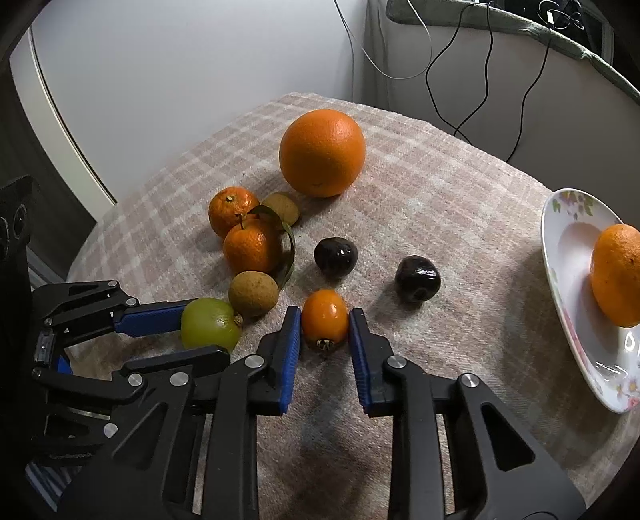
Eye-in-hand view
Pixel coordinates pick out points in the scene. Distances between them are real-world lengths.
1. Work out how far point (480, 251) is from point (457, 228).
0.024 m
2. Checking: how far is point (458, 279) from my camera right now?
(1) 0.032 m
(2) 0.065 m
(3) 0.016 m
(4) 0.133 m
(4) 0.133 m
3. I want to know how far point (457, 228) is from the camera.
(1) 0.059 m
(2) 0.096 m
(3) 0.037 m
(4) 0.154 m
(4) 0.154 m
